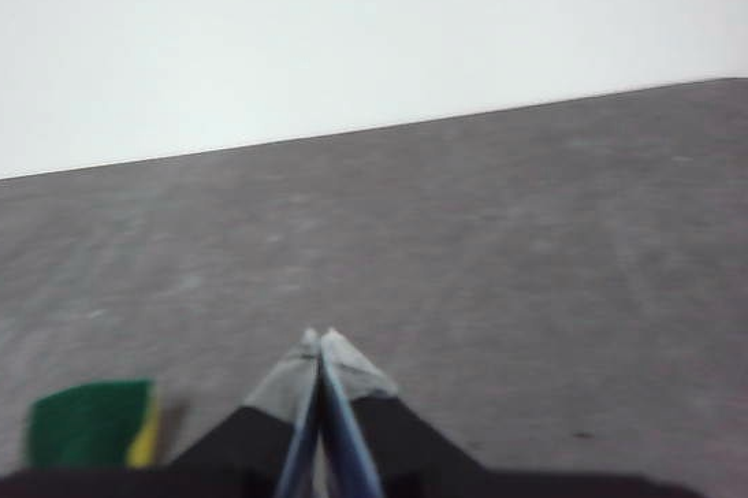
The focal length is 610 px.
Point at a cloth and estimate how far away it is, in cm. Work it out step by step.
Position in the image: (95, 422)
Opposite edges: (27, 425), (159, 422)
Apparent size = sqrt((159 - 27)^2 + (425 - 422)^2) = 132 px
True size ≈ 6.8 cm
Depth = focal length * true size / apparent size = 610 * 6.8 / 132 = 31.4 cm
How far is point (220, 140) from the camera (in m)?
0.80
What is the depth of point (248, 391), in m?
0.37
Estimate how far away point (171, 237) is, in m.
0.58
